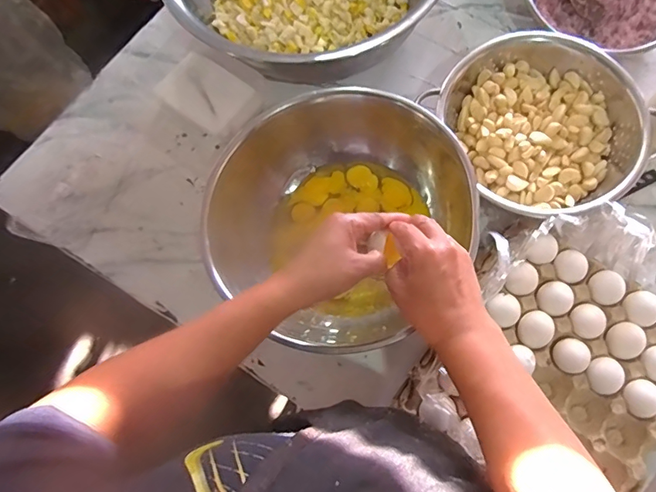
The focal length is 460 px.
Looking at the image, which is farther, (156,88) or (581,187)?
(156,88)

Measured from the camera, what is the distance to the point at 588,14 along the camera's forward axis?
68.0 cm

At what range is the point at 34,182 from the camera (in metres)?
0.766

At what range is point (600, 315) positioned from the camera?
0.497 meters

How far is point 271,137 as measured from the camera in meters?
0.589

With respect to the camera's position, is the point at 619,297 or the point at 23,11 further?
the point at 23,11

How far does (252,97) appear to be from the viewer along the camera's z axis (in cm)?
71.6

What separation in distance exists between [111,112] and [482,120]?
22.50 inches

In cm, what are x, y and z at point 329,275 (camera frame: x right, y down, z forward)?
(0.5, 2.6, 41.2)

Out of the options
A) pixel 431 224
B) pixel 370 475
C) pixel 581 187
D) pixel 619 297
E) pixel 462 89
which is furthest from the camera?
pixel 462 89

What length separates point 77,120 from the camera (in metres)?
0.792

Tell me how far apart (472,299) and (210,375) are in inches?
9.02

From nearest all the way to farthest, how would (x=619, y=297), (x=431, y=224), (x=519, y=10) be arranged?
(x=431, y=224), (x=619, y=297), (x=519, y=10)

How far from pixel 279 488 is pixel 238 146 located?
0.423 m

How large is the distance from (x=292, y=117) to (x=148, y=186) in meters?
0.268

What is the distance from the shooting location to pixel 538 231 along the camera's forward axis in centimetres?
49.4

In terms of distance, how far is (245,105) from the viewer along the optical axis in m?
0.719

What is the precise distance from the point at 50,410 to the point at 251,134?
35.0 cm

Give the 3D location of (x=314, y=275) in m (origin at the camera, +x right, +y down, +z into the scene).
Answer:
(-0.007, 0.025, 0.408)

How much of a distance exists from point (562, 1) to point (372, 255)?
603 mm

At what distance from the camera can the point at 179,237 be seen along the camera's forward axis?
0.699 m

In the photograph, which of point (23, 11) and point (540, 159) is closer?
point (540, 159)

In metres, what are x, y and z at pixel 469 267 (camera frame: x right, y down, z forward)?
(0.129, 0.019, 0.395)
